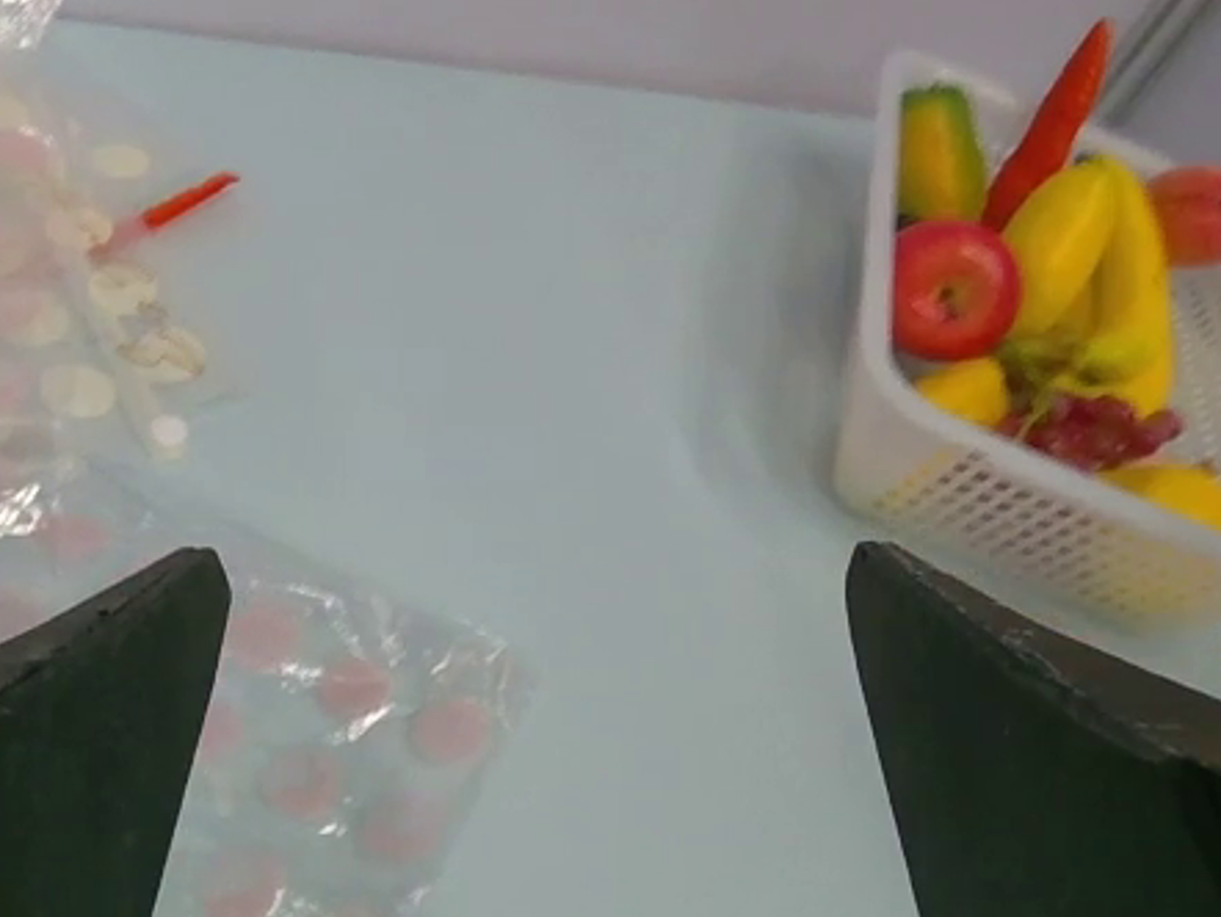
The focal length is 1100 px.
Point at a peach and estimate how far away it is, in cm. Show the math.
Pixel: (1197, 211)
Endpoints: (1190, 168), (1217, 264)
Size in the image = √((1217 - 1190)² + (264 - 168)²) = 100 px
Actual size ≈ 5.8 cm
Distance = focal length × actual size / size in the image = 1100 × 5.8 / 100 = 63.8 cm
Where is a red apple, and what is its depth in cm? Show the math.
Pixel: (954, 285)
Endpoints: (957, 222), (957, 360)
Size in the image = 360 - 222 = 138 px
Actual size ≈ 6.9 cm
Distance = focal length × actual size / size in the image = 1100 × 6.9 / 138 = 55.0 cm
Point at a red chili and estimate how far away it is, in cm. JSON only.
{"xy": [1053, 120], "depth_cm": 63.6}
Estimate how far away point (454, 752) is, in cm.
38.7
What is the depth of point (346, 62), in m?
0.637
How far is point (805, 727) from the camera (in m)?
0.439
